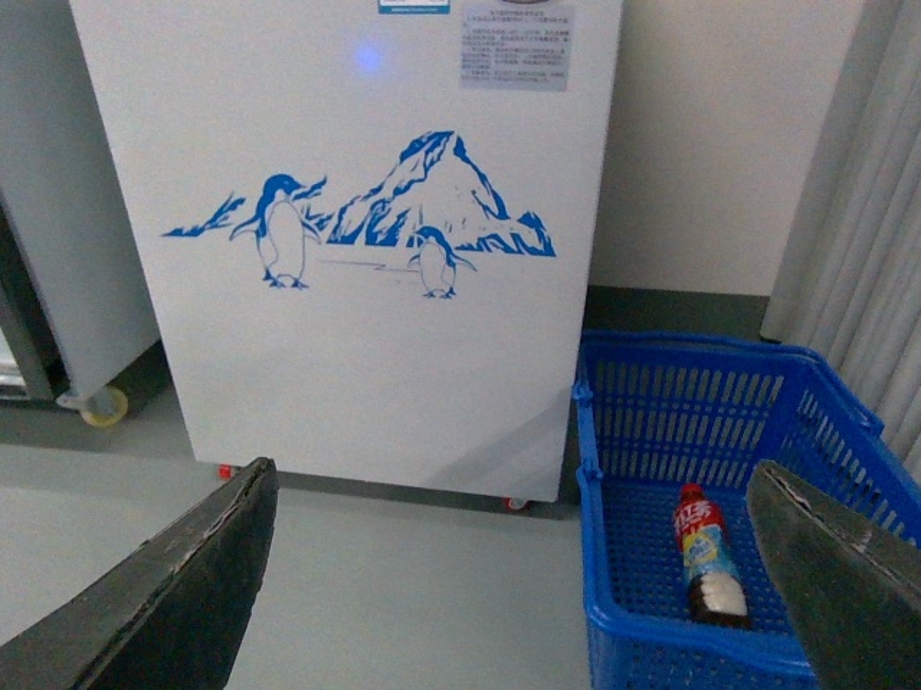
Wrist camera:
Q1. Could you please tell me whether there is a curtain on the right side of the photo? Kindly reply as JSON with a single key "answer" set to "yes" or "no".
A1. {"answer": "yes"}

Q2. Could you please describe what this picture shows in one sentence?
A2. Two dark gripper fingers are in front of a white freezer-like appliance decorated with blue penguins and a mountain, with a blue plastic basket holding a bottle to its right.

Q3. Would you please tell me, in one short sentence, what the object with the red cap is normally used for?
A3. It is normally used for holding a drink.

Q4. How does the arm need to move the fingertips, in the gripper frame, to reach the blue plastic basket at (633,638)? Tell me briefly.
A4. 13.0 centimeters right, 35.8 centimeters down and 20.4 centimeters forward, gripper frame.

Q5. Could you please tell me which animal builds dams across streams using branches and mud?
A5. The beaver.

